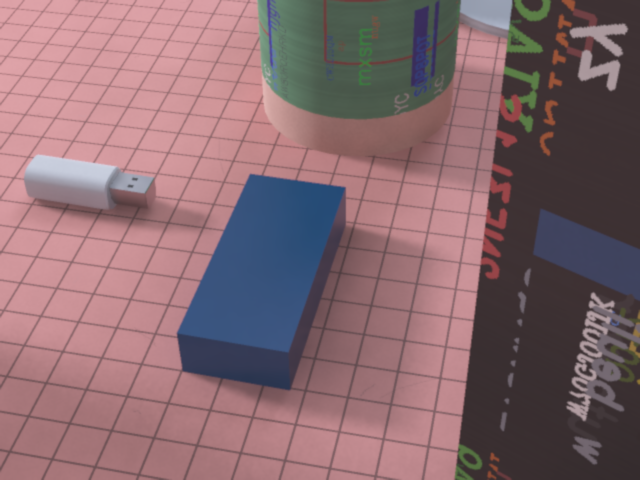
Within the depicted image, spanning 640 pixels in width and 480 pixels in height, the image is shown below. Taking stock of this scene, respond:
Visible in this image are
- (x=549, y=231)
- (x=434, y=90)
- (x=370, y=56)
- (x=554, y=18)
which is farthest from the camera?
(x=434, y=90)

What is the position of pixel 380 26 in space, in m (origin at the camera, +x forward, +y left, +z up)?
(0.316, -0.018, 0.064)

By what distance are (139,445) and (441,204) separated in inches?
4.87

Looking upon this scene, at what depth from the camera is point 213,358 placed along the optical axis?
0.273m

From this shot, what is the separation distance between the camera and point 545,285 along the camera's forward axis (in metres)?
0.173

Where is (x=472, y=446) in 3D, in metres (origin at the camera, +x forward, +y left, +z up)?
(0.210, -0.030, -0.041)

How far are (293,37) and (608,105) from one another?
0.192 metres

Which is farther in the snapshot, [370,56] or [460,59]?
[460,59]

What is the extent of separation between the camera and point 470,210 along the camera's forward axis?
1.073 ft

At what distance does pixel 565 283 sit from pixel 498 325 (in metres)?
0.019

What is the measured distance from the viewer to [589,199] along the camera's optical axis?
0.157m

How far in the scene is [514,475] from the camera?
20.7 centimetres

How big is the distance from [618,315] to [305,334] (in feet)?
0.423

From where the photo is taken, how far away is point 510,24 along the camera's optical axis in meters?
0.148

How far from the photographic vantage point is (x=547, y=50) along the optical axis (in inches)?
5.77

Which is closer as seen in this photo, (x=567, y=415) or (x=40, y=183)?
(x=567, y=415)

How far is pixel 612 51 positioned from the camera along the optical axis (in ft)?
0.461
